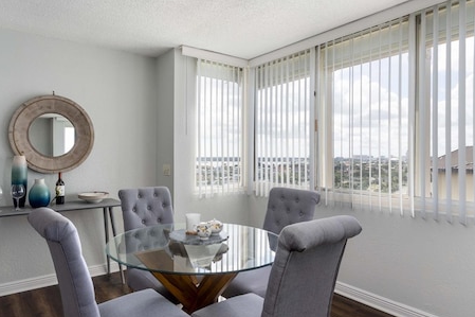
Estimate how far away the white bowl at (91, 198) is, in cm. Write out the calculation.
Opposite edges: (77, 197), (108, 194)
Actual size ≈ 29.6 cm
Apparent size = √((108 - 77)² + (197 - 194)²) = 31 px
Focal length ≈ 330 px
Depth = focal length × actual size / apparent size = 330 × 29.6 / 31 = 315.1 cm
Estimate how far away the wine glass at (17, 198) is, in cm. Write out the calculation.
Opposite edges: (18, 184), (18, 209)
Actual size ≈ 22.2 cm
Apparent size = 209 - 184 = 25 px
Depth = focal length × actual size / apparent size = 330 × 22.2 / 25 = 293.0 cm
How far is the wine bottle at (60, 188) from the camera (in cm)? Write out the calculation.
Opposite edges: (59, 172), (59, 204)
Actual size ≈ 31.2 cm
Apparent size = 204 - 172 = 32 px
Depth = focal length × actual size / apparent size = 330 × 31.2 / 32 = 321.8 cm
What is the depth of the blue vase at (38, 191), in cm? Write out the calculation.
Opposite edges: (39, 178), (39, 207)
Actual size ≈ 26.2 cm
Apparent size = 207 - 178 = 29 px
Depth = focal length × actual size / apparent size = 330 × 26.2 / 29 = 298.1 cm
